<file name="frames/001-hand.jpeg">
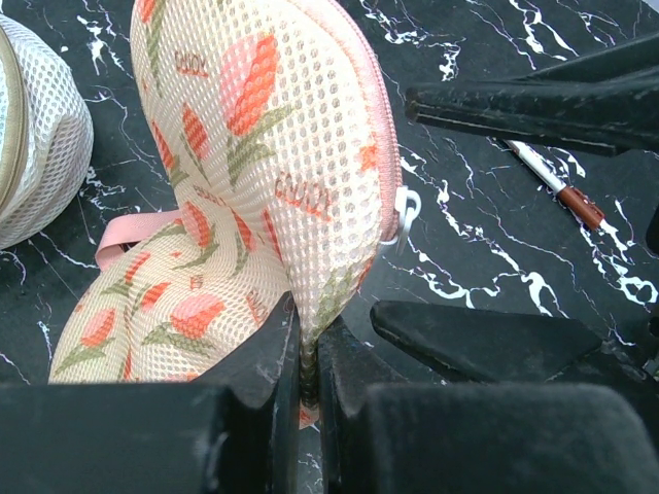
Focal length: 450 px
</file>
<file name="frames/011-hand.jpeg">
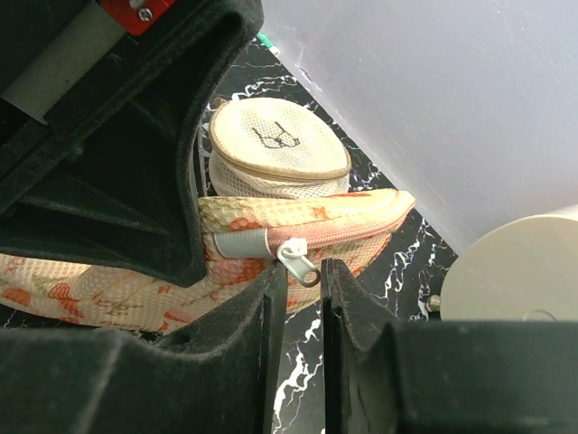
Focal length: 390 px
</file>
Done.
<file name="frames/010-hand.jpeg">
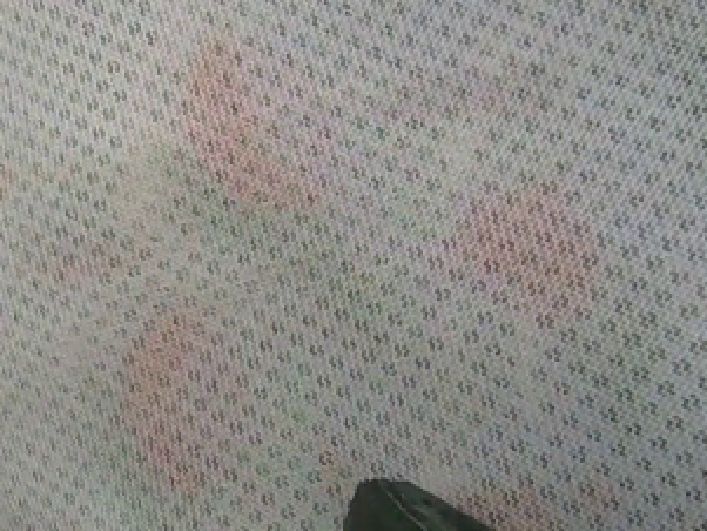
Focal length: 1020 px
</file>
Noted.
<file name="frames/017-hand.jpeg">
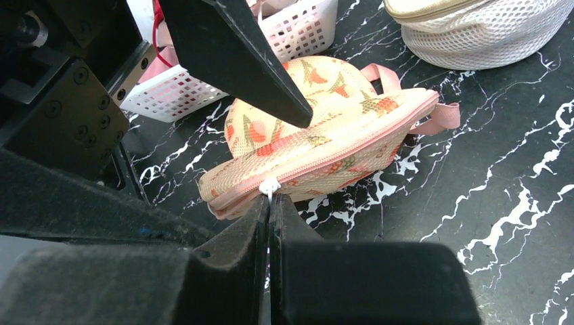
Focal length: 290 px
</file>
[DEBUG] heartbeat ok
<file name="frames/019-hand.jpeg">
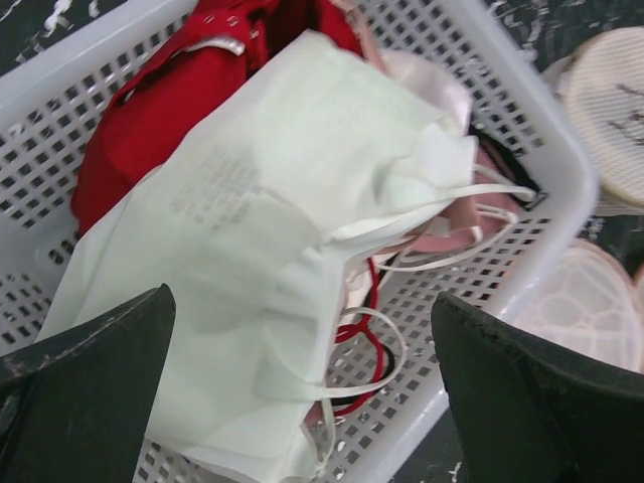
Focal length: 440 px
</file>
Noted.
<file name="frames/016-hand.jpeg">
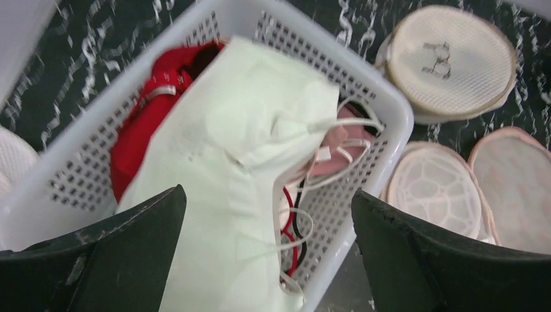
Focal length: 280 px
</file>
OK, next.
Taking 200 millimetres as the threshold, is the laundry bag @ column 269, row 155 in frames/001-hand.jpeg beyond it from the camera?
no

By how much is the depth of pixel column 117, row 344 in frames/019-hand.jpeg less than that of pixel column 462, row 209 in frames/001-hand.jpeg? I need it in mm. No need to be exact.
260 millimetres

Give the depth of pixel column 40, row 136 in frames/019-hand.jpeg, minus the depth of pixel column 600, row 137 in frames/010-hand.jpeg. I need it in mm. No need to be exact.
59 millimetres

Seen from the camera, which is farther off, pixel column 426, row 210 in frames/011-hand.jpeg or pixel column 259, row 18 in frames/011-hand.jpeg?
pixel column 426, row 210 in frames/011-hand.jpeg

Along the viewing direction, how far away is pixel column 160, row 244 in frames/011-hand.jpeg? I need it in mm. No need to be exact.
140 millimetres

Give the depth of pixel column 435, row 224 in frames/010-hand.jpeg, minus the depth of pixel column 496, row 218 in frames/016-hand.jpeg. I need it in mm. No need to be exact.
-259 millimetres

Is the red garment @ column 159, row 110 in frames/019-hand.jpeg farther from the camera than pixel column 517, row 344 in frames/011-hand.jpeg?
yes

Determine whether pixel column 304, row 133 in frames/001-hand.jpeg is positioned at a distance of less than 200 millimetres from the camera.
yes

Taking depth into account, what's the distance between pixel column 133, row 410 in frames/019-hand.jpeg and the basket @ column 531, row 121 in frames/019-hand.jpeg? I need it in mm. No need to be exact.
297 millimetres

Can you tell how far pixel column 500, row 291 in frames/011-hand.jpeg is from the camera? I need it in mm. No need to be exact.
417 millimetres

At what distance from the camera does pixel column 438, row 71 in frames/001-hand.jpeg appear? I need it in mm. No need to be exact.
404 millimetres

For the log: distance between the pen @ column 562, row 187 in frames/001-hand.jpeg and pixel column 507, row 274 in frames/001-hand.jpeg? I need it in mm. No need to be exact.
92 millimetres

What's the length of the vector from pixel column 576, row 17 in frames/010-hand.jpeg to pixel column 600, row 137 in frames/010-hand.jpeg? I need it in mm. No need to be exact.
17 millimetres

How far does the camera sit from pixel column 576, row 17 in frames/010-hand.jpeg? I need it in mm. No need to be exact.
158 millimetres

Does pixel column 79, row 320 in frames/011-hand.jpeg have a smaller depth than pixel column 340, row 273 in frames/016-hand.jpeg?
yes

